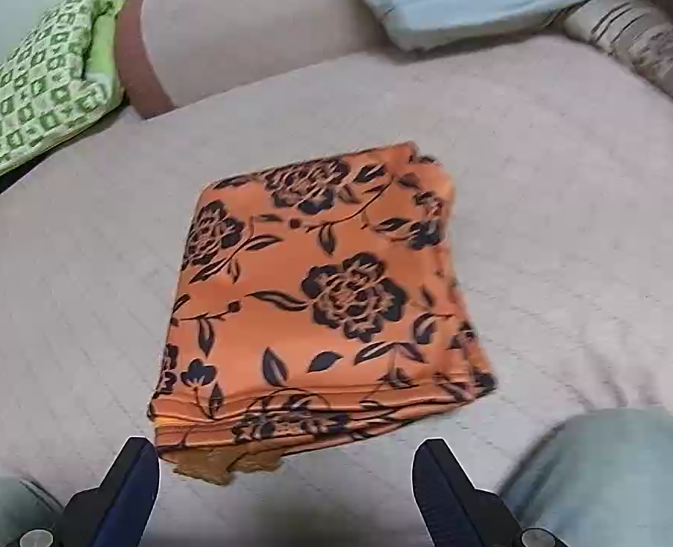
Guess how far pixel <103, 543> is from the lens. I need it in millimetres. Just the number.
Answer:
71
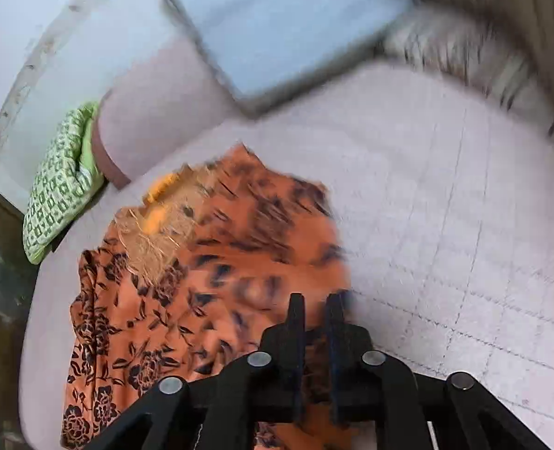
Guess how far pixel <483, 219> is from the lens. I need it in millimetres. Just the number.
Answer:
218
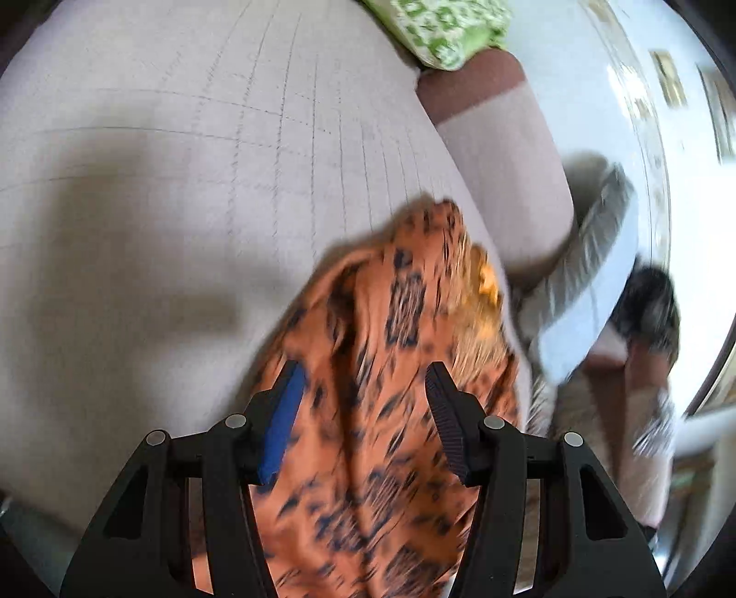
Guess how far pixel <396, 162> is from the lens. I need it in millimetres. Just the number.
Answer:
336
